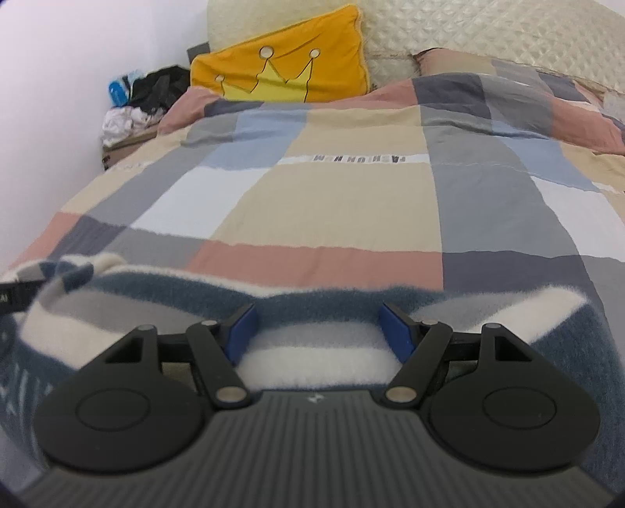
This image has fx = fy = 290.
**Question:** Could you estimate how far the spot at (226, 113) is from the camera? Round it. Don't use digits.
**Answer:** sixty-nine centimetres

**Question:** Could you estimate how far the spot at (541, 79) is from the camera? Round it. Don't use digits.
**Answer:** fifty-seven centimetres

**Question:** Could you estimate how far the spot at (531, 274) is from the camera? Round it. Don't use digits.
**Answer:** twenty centimetres

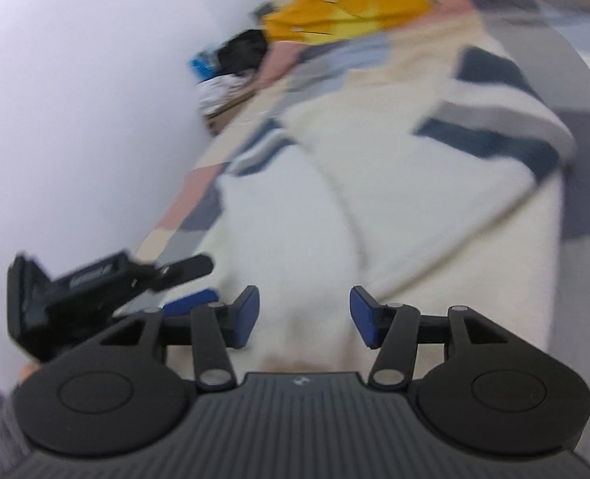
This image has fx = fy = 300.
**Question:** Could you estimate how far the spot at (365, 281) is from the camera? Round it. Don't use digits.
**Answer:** twenty-one centimetres

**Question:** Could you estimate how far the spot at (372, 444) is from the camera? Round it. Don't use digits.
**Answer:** four centimetres

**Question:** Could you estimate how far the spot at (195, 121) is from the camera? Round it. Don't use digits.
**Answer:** one hundred thirty-one centimetres

